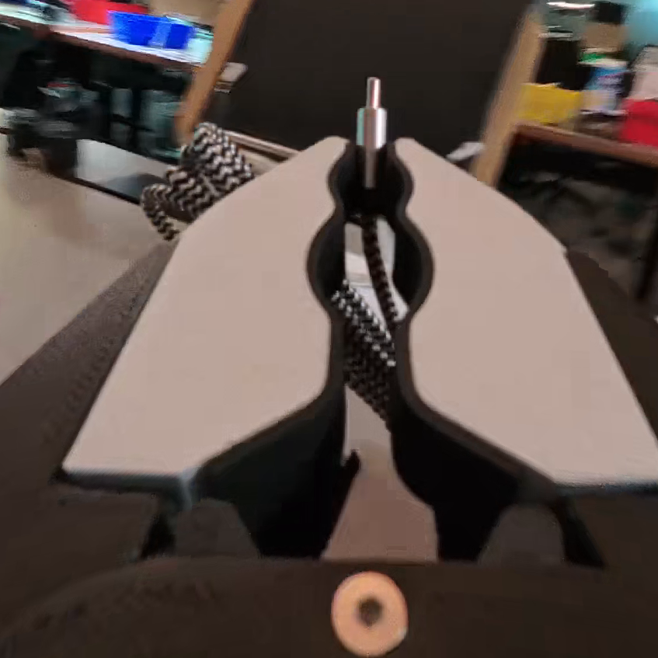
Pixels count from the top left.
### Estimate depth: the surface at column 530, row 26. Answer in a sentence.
The surface at column 530, row 26 has a depth from the camera of 500 mm.

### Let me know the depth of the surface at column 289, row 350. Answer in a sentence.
The image puts the surface at column 289, row 350 at a depth of 82 mm.

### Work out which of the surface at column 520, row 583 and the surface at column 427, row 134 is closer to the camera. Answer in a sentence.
When the surface at column 520, row 583 and the surface at column 427, row 134 are compared by distance to the camera, the closer is the surface at column 520, row 583.

